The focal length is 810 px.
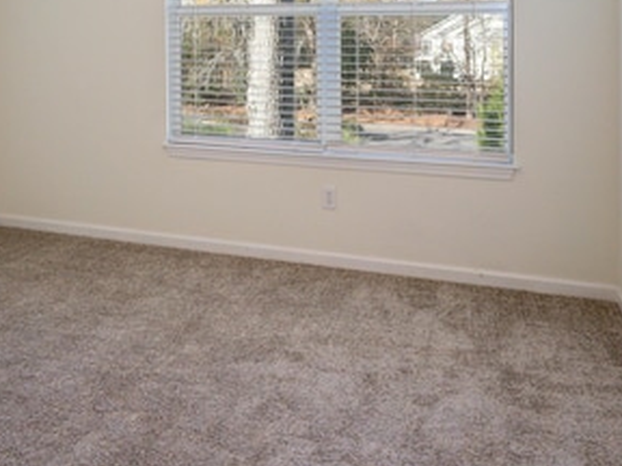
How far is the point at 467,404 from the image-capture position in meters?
2.87

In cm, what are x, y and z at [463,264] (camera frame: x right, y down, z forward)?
(75, 15, 426)

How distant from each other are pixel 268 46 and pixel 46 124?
153cm

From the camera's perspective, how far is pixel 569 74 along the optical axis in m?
3.97

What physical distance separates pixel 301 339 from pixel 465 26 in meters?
1.81

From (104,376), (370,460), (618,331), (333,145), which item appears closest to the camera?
(370,460)

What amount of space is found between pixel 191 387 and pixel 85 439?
497mm

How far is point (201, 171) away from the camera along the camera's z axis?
15.2 feet

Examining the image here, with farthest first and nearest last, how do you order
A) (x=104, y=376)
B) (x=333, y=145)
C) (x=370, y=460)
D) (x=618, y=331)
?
1. (x=333, y=145)
2. (x=618, y=331)
3. (x=104, y=376)
4. (x=370, y=460)

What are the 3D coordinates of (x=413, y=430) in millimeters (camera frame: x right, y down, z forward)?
(306, 605, 2659)

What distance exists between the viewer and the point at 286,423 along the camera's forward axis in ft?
8.69

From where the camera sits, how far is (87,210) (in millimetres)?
4886

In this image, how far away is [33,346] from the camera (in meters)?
3.16

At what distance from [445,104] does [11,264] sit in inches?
96.0

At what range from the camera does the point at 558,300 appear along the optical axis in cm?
404

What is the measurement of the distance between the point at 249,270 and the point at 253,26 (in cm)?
135

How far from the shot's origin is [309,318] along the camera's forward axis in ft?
12.0

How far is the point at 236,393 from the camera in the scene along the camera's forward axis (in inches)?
112

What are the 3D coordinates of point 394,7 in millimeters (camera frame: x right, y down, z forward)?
(421, -1156, 4145)

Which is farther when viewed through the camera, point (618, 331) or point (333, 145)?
point (333, 145)

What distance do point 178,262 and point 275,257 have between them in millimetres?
541

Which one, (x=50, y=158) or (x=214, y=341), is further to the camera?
(x=50, y=158)

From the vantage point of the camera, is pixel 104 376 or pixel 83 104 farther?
pixel 83 104
